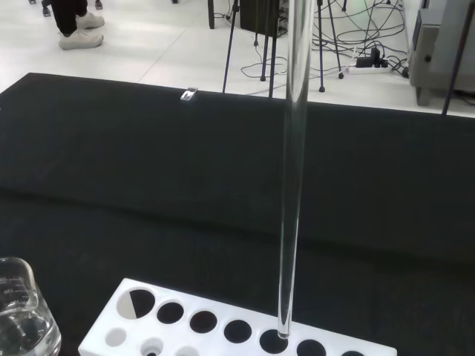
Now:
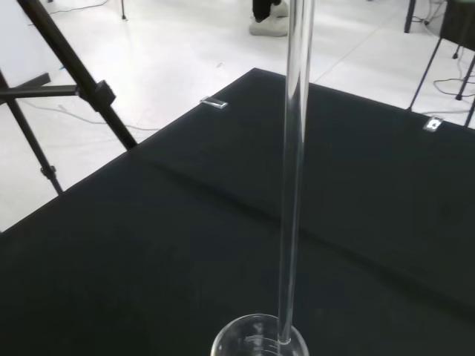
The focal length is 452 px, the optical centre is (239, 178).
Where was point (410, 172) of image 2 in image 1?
[168, 135]
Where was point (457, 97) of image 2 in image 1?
[261, 79]
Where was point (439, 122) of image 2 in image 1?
[191, 92]
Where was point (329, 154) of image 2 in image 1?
[99, 134]
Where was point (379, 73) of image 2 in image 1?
[193, 68]
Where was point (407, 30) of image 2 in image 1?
[212, 26]
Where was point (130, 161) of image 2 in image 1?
out of view
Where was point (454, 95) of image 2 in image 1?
[259, 77]
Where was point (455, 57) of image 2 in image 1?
[256, 44]
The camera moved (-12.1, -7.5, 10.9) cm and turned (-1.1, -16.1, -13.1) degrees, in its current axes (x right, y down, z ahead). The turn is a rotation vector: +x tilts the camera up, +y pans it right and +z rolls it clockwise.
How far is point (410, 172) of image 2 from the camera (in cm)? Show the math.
Same point in image 1: (168, 135)
Lens distortion: small
With the camera's turn undone = (168, 135) rotated by (1.1, 16.1, 13.1) degrees = (307, 126)
Parallax in x = 307 - 410 = -103 px
Pixels from centre = 307 - 239 = 68 px
Depth = (focal length * move right - pixels from centre * move ahead) / parallax = (452 * (-12.1) - 68 * 10.9) / (-103) = (-5469.2 - 741.2) / (-103) = -6210.4 / (-103) = 60.3 cm
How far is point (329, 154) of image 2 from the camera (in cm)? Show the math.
Same point in image 1: (99, 134)
Lens distortion: small
With the camera's turn undone = (99, 134) rotated by (1.1, 16.1, 13.1) degrees = (243, 112)
Parallax in x = 243 - 329 = -86 px
Pixels from centre = 243 - 239 = 4 px
Depth = (focal length * move right - pixels from centre * move ahead) / parallax = (452 * (-12.1) - 4 * 10.9) / (-86) = (-5469.2 - 43.6) / (-86) = -5512.8 / (-86) = 64.1 cm
